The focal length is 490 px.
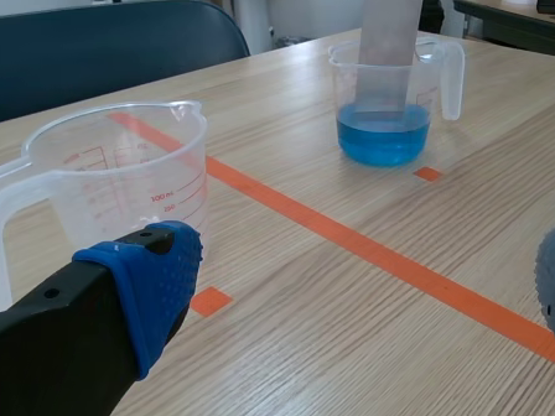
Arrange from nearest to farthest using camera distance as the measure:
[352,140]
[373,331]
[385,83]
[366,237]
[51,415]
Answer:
[51,415] → [373,331] → [366,237] → [385,83] → [352,140]

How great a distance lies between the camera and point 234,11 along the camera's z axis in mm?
2553

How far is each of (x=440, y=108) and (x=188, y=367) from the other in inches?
15.05

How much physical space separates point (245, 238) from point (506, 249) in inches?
6.77

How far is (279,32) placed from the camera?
2654 millimetres

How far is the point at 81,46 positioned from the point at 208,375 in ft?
1.901

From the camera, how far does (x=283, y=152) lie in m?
0.446

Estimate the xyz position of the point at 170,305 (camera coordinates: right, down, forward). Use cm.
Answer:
(-2.3, 2.1, 10.6)

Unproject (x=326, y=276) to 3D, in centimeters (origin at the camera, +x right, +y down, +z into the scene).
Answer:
(3.0, 4.2, 29.1)

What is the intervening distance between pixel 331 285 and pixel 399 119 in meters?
0.165

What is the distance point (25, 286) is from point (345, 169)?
9.81 inches

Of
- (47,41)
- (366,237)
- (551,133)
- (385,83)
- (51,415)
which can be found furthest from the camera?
(47,41)

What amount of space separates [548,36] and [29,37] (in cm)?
76.5

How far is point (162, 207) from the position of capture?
0.257 m

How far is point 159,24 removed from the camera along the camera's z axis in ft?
2.363

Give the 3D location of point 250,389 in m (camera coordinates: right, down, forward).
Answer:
(-0.012, 0.085, 0.224)

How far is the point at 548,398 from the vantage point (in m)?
0.205

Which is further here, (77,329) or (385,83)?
(385,83)

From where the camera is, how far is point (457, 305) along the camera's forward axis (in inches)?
10.30

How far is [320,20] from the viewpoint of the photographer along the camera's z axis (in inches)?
99.51

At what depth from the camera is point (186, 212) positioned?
0.272 m

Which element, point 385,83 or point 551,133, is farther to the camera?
point 551,133

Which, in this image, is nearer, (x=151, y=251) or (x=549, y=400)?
(x=151, y=251)
